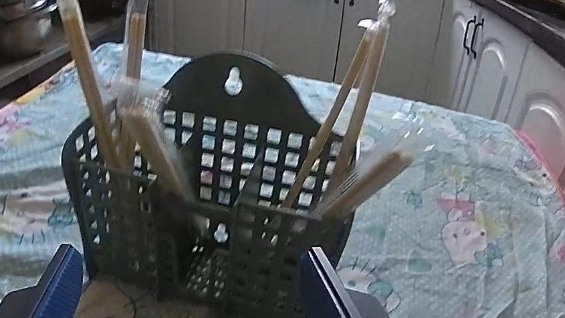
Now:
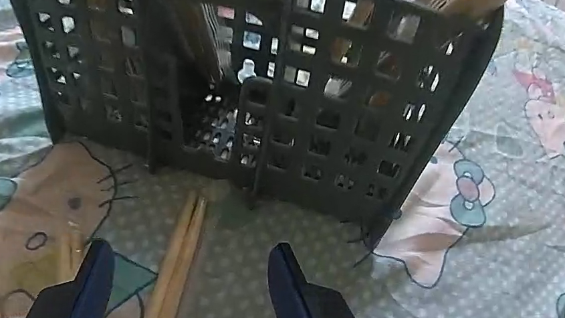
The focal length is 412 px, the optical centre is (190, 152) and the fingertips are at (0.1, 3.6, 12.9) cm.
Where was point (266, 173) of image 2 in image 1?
[230, 301]
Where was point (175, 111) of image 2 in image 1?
[174, 265]
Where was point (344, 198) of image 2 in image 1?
[280, 315]
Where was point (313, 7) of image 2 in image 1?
[248, 218]
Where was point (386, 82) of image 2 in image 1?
[292, 252]
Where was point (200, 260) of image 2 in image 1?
out of view
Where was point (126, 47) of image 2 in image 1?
[144, 228]
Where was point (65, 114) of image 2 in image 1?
[99, 261]
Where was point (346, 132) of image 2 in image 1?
[275, 278]
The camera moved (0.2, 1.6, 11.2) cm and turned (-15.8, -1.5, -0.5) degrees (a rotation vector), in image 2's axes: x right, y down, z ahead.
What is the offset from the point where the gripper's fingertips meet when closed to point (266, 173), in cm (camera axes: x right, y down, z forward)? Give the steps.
In image 1: (230, 301)
Lens distortion: small
Without the rotation = (230, 301) rotated by (15.8, 1.5, 0.5) degrees = (238, 182)
Disparity in x = 238 − 266 = -28 px
Pixels from centre = 238 − 190 = 48 px
Depth = (focal length × move right − pixels from centre × move ahead) ÷ disparity = (412 × 0.2 − 48 × 11.2) ÷ (-28) = (82.4 − 537.6) ÷ (-28) = -455.2 ÷ (-28) = 16.3 cm
Right of the camera = (x − centre x) × depth ÷ focal length = (266 − 190) × 16.3 ÷ 412 = 3.0 cm
Down from the camera = (y − centre y) × depth ÷ focal length = (173 − 152) × 16.3 ÷ 412 = 0.8 cm
Offset = (right, down, depth) − fingertips = (3.0, 0.8, 16.3) − (0.1, 3.6, 12.9) = (2.9, -2.8, 3.4) cm
Would closing now pinch that exact spot? no
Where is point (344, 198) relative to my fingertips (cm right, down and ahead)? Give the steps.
In image 1: (280, 315)
Lens distortion: large, but it has little effect on this depth
Without the rotation = (280, 315) rotated by (15.8, 1.5, 0.5) degrees = (284, 195)
Disparity in x = 284 − 344 = -60 px
Pixels from centre = 284 − 190 = 94 px
Depth = (focal length × move right − pixels from centre × move ahead) ÷ disparity = (412 × 0.2 − 94 × 11.2) ÷ (-60) = (82.4 − 1052.8) ÷ (-60) = -970.4 ÷ (-60) = 16.2 cm
Right of the camera ≈ 6.3 cm
Down from the camera ≈ 1.9 cm
Offset = (right, down, depth) − fingertips = (6.3, 1.9, 16.2) − (0.1, 3.6, 12.9) = (6.2, -1.7, 3.3) cm
Would closing now pinch that exact spot? no
